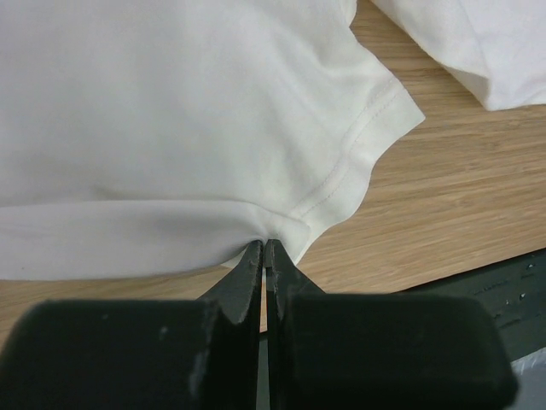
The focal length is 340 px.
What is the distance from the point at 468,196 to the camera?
19.8 centimetres

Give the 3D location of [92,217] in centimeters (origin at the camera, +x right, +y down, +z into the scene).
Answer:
(-6.9, 0.4, 12.6)

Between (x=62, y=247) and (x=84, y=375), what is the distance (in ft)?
0.38

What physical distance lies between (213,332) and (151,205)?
0.11 meters

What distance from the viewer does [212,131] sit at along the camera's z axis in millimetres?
131

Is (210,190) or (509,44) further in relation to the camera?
(509,44)

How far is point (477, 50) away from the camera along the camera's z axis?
0.15 meters

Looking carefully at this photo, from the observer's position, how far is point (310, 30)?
0.415ft

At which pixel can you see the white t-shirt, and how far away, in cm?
(171, 112), 12.4 cm

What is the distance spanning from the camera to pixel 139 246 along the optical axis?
13.6 centimetres

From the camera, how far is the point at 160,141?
126mm

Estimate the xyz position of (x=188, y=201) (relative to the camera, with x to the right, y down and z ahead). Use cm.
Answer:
(-3.5, -0.2, 13.6)

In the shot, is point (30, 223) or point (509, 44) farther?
point (509, 44)

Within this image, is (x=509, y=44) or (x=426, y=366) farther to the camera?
(x=509, y=44)

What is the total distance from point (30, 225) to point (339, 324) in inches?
5.06

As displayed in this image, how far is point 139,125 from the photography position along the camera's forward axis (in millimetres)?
122

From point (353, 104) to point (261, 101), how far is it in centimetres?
4.3

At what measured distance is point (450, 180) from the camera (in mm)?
188
